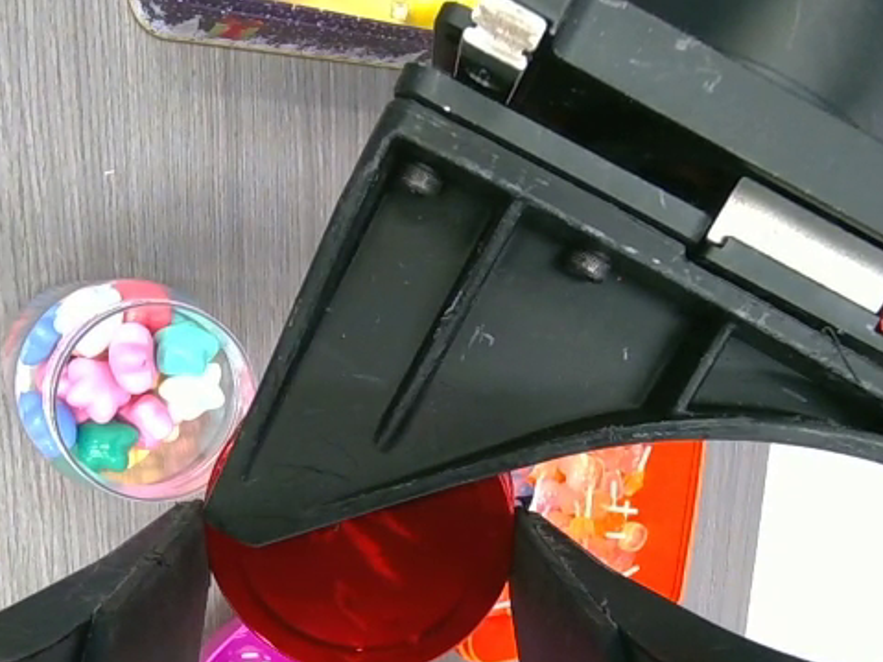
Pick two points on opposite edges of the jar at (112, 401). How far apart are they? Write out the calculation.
Real size ≈ 7.5 cm
Edges: (75, 476), (169, 288)
Size in the image = √((169 − 75)² + (476 − 288)²) = 210 px
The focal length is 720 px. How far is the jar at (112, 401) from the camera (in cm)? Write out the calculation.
Depth = focal length × real size / size in the image = 720 × 7.5 / 210 = 25.7 cm
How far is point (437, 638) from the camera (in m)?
0.139
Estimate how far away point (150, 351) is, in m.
0.253
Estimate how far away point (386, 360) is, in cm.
11.8
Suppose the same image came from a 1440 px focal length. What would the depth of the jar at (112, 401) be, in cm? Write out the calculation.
Depth = focal length × real size / size in the image = 1440 × 7.5 / 210 = 51.4 cm
